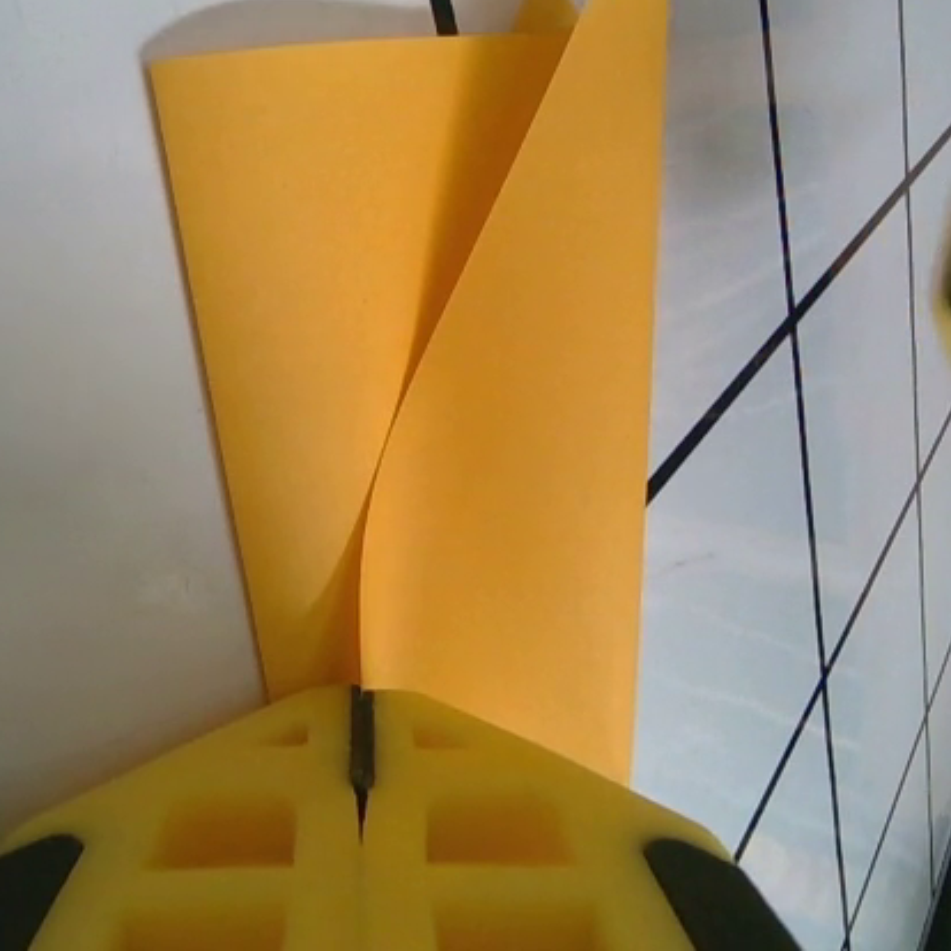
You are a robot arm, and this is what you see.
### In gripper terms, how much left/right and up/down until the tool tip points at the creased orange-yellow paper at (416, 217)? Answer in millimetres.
right by 5, up by 48

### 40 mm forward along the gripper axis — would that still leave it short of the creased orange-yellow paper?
no

